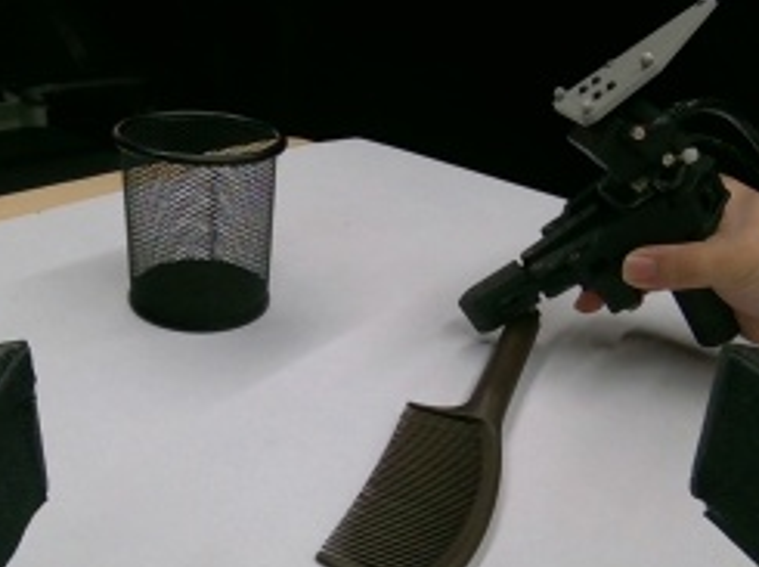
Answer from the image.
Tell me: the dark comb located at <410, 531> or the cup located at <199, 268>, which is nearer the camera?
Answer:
dark comb
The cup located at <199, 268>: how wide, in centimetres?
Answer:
7.4
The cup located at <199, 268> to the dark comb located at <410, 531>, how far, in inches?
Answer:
7.0
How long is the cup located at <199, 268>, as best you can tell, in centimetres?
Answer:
12.5
